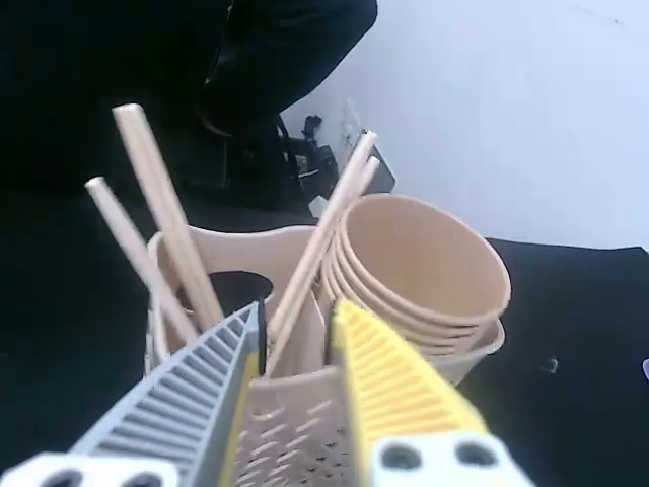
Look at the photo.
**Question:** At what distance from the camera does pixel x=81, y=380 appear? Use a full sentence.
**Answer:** Seen from the camera, pixel x=81, y=380 lies at a depth of 0.297 m.

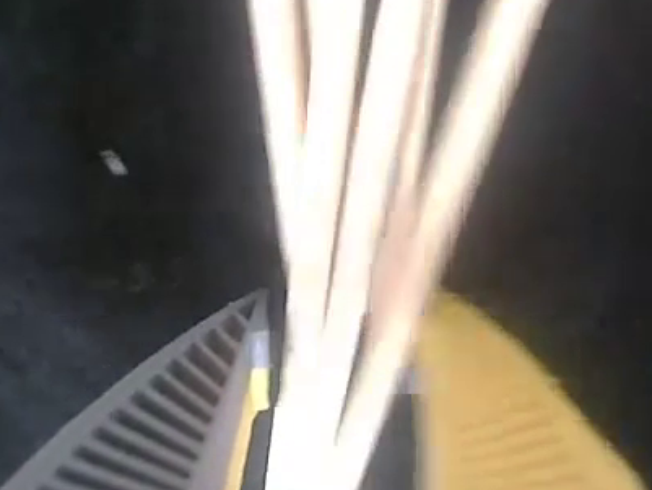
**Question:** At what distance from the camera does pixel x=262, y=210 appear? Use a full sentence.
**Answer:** Seen from the camera, pixel x=262, y=210 lies at a depth of 0.120 m.

